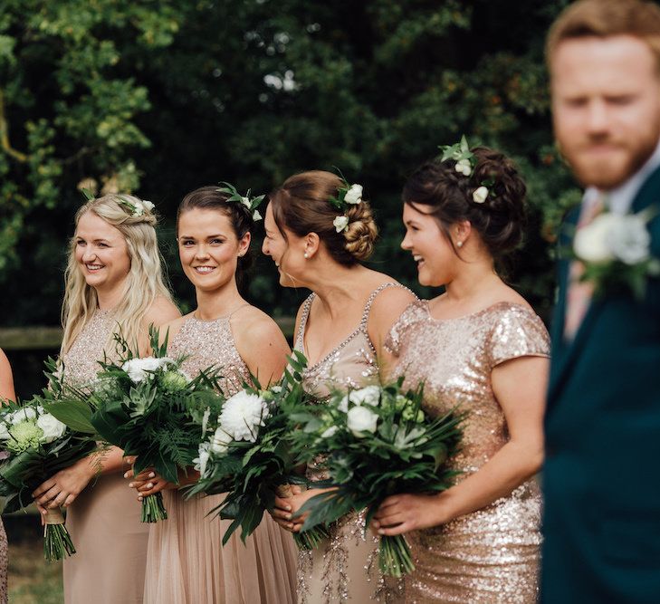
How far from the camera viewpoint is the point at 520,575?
3154 mm

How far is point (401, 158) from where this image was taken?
9914 millimetres

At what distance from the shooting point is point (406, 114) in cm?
948

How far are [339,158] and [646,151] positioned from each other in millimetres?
7543

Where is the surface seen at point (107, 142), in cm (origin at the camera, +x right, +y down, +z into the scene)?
(-202, -145, 899)

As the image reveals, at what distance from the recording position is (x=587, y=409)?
1.87 meters

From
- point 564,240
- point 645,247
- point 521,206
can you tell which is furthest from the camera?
point 521,206

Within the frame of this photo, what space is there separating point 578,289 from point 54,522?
131 inches

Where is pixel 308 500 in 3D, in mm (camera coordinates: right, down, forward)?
(-70, 642, 3203)

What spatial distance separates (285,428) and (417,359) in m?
0.56

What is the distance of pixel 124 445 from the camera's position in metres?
3.96

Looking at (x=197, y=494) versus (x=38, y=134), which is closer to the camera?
(x=197, y=494)

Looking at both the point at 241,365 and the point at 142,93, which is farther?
the point at 142,93

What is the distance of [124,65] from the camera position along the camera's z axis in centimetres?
991

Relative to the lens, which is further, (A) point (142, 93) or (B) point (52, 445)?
(A) point (142, 93)

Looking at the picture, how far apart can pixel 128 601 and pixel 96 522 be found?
404 millimetres

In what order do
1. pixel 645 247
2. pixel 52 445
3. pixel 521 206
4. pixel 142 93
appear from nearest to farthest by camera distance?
pixel 645 247, pixel 521 206, pixel 52 445, pixel 142 93

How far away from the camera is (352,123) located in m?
9.45

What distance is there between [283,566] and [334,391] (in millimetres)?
1805

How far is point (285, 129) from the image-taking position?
9.62 metres

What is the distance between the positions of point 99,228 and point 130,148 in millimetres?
5409

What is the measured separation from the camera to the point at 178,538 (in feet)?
14.5

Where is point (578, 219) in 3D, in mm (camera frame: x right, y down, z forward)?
(547, -182, 2180)
